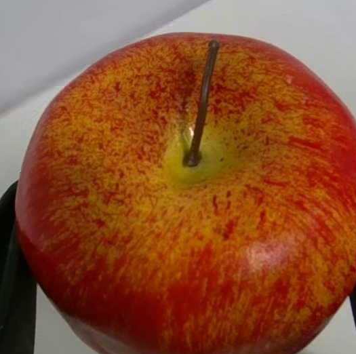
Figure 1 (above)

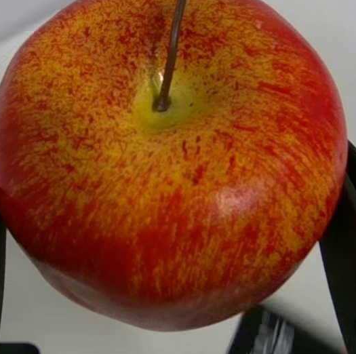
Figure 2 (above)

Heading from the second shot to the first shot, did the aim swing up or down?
up
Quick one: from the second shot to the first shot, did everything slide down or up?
down
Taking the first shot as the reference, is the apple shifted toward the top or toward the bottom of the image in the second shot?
toward the top
